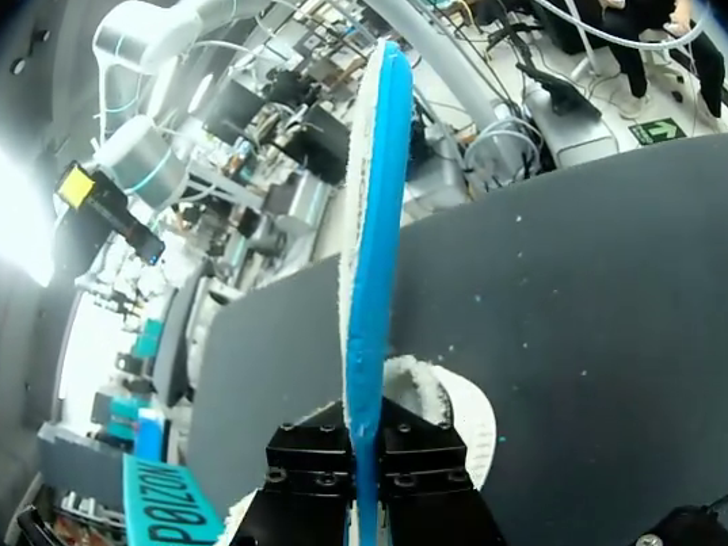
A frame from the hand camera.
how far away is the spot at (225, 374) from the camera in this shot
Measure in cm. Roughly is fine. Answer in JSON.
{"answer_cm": 43}
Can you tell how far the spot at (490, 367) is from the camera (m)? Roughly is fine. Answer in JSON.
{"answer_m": 0.15}
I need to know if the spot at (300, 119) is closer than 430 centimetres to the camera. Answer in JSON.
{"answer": true}
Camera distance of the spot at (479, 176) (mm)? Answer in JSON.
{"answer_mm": 842}
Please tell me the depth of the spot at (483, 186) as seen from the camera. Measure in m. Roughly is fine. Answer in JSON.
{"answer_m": 0.88}
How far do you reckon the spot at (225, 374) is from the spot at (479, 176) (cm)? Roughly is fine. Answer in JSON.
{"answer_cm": 88}
